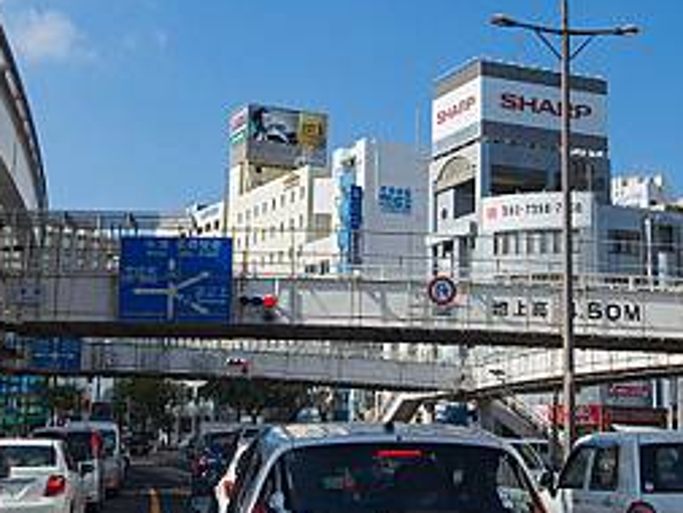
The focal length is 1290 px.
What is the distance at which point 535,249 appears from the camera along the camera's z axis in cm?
7689

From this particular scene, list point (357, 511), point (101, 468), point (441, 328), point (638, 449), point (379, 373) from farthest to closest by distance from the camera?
point (379, 373)
point (441, 328)
point (101, 468)
point (638, 449)
point (357, 511)

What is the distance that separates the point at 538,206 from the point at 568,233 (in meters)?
49.6

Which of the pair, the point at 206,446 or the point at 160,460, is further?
the point at 160,460

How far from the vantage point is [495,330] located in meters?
36.0

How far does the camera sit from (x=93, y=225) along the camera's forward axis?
35.8 meters

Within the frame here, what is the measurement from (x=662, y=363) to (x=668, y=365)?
0.73ft

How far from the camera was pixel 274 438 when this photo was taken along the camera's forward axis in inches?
267

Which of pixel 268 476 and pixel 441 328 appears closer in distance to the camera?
pixel 268 476

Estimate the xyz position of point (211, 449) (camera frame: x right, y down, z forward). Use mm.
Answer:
(-3507, 5219, 35782)

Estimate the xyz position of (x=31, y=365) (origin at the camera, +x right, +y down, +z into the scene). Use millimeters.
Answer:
(-11509, 4020, 48872)

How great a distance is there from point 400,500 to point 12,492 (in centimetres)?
1379

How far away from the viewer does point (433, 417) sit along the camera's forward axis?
7326 cm

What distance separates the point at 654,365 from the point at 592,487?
121 feet

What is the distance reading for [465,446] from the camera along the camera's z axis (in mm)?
6410

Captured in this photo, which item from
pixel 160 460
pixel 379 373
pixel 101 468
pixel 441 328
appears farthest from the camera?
pixel 160 460

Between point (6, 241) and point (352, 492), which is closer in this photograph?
point (352, 492)

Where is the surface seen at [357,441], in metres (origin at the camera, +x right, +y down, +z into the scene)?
(0.08, 0.88, 6.30)

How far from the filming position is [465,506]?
241 inches

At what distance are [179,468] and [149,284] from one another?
27.7 meters

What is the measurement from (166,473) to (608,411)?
107 feet

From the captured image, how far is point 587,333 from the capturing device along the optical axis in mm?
35820

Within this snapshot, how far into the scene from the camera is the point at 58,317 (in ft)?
115
